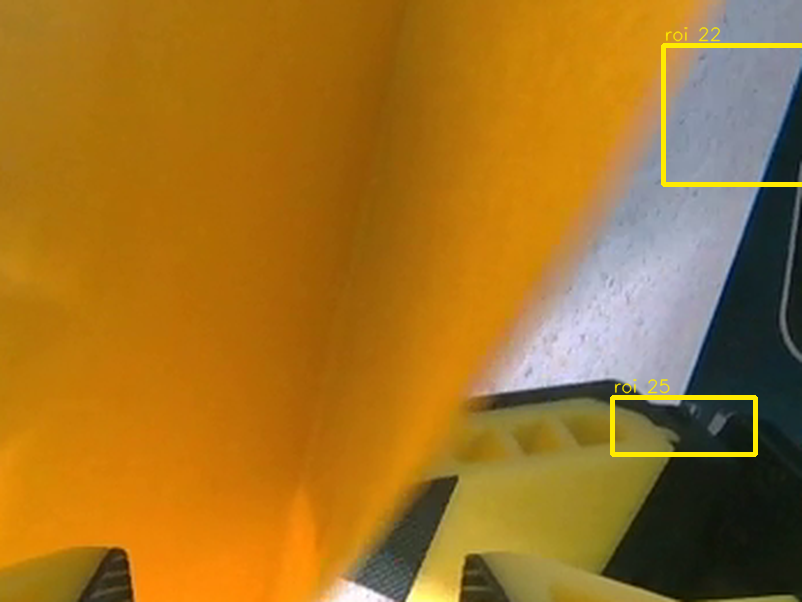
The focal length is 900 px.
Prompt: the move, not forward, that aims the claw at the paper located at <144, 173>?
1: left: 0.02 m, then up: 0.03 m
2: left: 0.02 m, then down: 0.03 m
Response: 1

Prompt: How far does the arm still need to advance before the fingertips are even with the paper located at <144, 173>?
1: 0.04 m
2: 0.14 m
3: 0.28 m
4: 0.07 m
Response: 1

